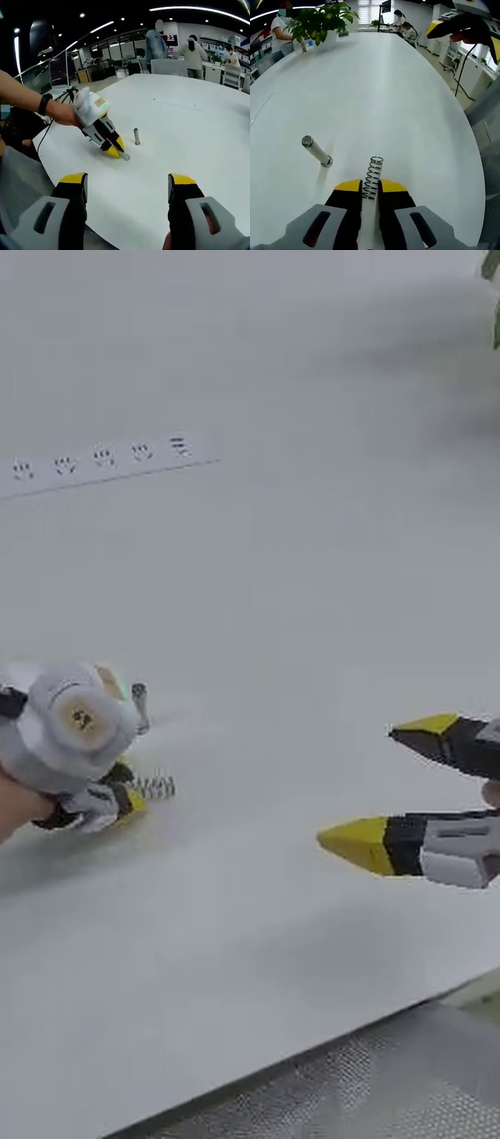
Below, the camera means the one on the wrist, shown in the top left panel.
What distance is point (126,71) from the camera at? Answer in centimeters.
=> 489.3
Say the depth of point (128,180). Answer in centimeters.
=> 24.8
Could you estimate how far the pin at pixel (137,135) is from the camera? Answer in centimeters.
=> 31.9
